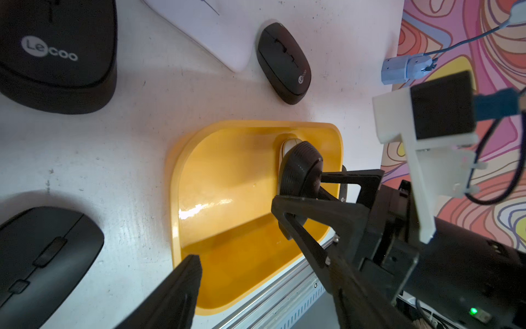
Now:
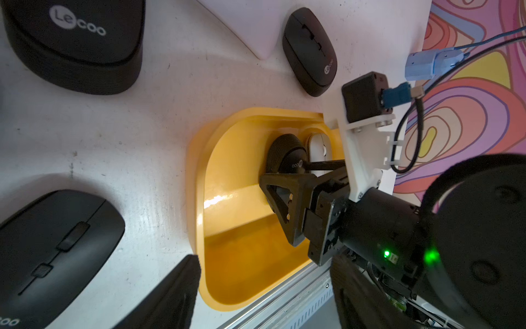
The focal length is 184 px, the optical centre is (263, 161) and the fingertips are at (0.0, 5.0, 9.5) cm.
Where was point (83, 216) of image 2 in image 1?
[60, 231]
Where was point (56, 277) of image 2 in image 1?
[33, 292]
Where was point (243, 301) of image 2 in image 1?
[226, 304]
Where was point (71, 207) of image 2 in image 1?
[48, 223]
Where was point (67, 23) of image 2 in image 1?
[39, 51]
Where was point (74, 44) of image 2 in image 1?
[46, 70]
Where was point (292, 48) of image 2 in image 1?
[266, 61]
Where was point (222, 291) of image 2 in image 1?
[205, 296]
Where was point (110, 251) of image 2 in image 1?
[89, 264]
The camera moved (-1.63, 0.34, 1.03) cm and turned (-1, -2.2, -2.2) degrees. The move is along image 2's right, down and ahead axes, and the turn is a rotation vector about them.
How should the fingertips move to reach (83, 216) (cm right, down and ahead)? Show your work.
Same point in image 1: (60, 231)
Lens distortion: small
Corrected for the turn = (60, 231) rotated by (1, 2.2, 2.2) degrees = (74, 217)
Parallax in x = 74 - 83 = -9 px, too small to triangulate
Depth ≈ 12.0 cm
Right of the camera ≈ -11.8 cm
Down from the camera ≈ 3.3 cm
From the fingertips = (right, down, depth) - fingertips = (-11.8, 3.3, 12.0) - (0.0, 5.0, 9.5) = (-11.8, -1.7, 2.5) cm
If I closed now, would that point be between the fingertips? no
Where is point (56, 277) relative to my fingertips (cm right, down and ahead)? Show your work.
Same point in image 1: (33, 292)
Lens distortion: small
Corrected for the turn = (33, 292) rotated by (1, 2.2, 2.2) degrees = (48, 273)
Parallax in x = 48 - 56 = -8 px, too small to triangulate
Depth ≈ 11.1 cm
Right of the camera ≈ -12.5 cm
Down from the camera ≈ 6.5 cm
From the fingertips = (right, down, depth) - fingertips = (-12.5, 6.5, 11.1) - (0.0, 5.0, 9.5) = (-12.5, 1.5, 1.6) cm
If I closed now, would that point be between the fingertips? no
